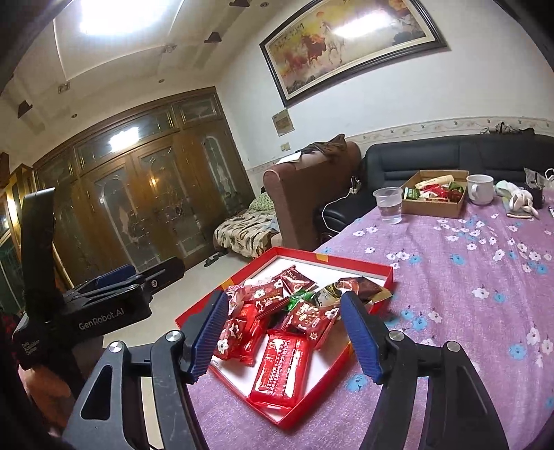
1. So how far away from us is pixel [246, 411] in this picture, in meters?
0.171 m, roughly.
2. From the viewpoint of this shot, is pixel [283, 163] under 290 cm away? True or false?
True.
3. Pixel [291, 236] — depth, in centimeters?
About 153.5 cm from the camera.
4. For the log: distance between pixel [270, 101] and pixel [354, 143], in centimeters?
Estimated: 128.2 cm.
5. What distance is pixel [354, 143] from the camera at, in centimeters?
About 178.8 cm.
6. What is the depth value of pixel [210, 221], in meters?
3.076 m or so.
